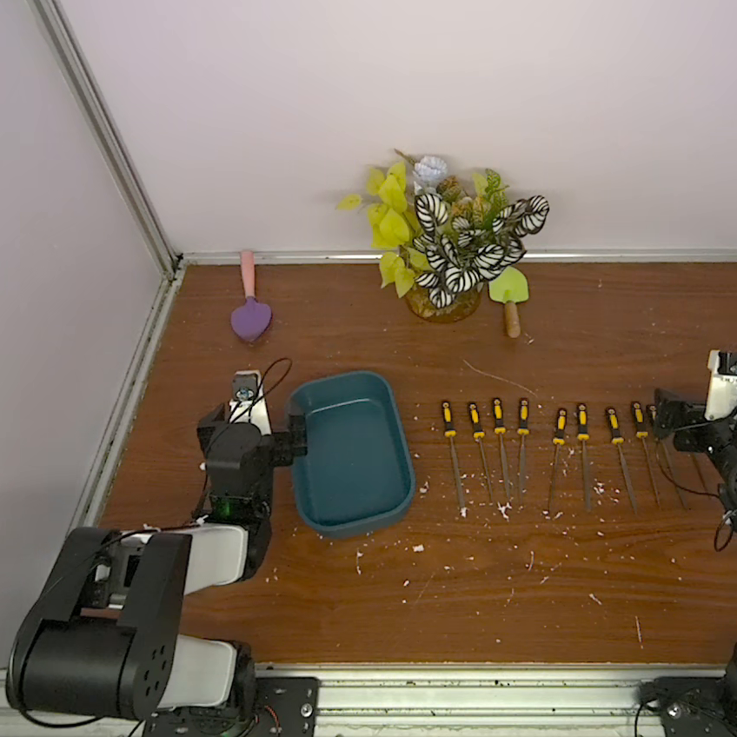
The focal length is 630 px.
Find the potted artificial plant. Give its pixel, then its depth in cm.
(439, 238), 90.1 cm
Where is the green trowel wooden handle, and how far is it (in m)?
(512, 288), 1.193 m
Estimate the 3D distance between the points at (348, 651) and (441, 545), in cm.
17.9
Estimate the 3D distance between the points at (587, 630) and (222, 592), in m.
0.48
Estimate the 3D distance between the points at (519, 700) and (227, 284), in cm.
84.8
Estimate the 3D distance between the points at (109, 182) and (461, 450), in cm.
75.8
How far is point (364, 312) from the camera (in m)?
1.16
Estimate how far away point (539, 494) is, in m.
0.93
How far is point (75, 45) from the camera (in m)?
0.93
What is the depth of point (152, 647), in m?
0.44
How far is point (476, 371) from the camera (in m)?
1.07
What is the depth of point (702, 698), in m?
0.75
